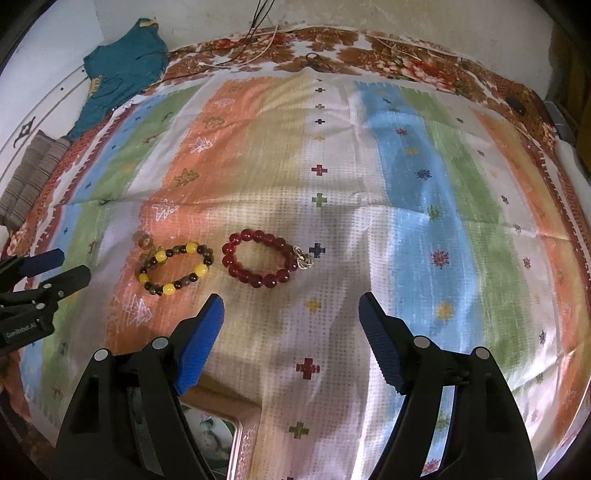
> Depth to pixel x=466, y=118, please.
About 0.362 m.
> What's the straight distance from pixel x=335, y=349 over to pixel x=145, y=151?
Looks like 0.430 m.
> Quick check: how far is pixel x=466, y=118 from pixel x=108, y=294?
Roughly 0.744 m in a straight line.
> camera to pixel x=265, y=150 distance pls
About 0.299 m from the camera.
